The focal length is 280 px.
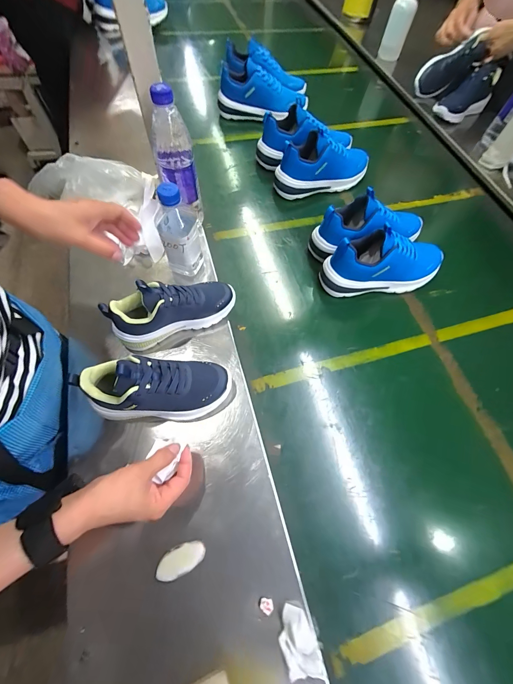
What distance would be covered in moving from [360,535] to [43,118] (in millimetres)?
2085

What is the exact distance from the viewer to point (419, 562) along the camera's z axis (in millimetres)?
382

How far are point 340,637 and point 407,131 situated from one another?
1.188 meters

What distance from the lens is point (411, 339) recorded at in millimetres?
530

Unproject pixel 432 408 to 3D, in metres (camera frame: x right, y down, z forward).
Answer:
(0.302, 0.114, 0.476)

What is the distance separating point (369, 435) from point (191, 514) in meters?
0.293

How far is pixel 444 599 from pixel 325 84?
1.353 metres

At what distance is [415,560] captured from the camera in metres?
0.383

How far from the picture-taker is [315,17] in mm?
1217

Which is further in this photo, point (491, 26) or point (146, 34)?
point (491, 26)

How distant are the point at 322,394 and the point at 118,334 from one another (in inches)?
13.50

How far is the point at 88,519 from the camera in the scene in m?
0.268

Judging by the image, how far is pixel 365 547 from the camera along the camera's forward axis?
1.263 feet

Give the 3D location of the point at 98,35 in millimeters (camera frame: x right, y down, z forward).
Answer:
(-538, -1043, 944)

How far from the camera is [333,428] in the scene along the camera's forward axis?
45.5 cm

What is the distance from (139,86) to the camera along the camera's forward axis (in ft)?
1.311

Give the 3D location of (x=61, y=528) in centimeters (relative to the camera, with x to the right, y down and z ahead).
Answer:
(-18.1, 17.3, 25.7)

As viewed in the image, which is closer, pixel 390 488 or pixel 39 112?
pixel 390 488

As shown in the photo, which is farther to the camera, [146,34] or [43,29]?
[43,29]

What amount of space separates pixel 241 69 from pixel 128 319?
33.80 inches

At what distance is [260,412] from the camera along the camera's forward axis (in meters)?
0.457

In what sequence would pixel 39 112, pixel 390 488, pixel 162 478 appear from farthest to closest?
pixel 39 112 > pixel 390 488 > pixel 162 478

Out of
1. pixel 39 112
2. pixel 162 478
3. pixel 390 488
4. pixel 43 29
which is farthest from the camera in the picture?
pixel 39 112
